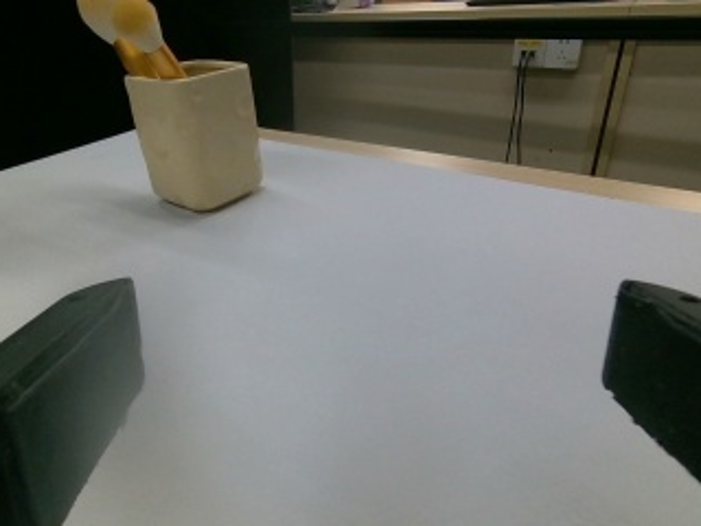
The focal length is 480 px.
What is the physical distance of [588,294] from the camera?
27.4 cm

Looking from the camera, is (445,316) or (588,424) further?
(445,316)

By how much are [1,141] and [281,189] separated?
0.629m

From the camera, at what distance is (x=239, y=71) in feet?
1.210

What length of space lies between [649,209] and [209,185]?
13.39 inches

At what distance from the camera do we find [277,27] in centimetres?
128.0

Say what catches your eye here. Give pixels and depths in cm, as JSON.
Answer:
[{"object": "cream square cup", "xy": [196, 134], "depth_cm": 35.9}]

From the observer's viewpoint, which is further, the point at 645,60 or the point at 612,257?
the point at 645,60

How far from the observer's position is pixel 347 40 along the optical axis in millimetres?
1569

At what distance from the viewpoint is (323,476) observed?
0.180 m

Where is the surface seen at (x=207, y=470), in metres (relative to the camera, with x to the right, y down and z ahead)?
(-0.056, 0.081, 0.183)

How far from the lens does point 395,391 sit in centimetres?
21.6

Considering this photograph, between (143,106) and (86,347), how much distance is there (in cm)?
34.3

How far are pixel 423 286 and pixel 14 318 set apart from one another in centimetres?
24.6

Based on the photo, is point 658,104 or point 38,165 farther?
point 658,104

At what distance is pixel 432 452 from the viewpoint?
0.188 metres

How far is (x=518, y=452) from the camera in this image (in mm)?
187

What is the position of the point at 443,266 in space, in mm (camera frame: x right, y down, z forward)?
(59, 2, 307)
